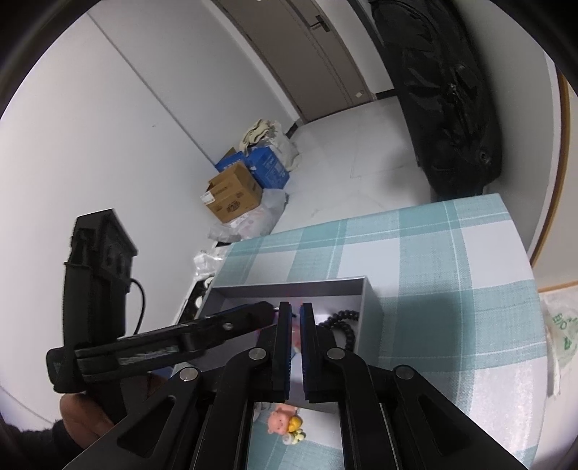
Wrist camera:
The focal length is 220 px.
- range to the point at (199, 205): 1.188 m
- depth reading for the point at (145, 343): 0.084 m
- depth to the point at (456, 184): 0.321 m
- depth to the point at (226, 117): 1.409 m
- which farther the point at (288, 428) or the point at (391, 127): The point at (391, 127)
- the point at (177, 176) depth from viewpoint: 1.070 m
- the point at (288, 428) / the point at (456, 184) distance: 0.448 m
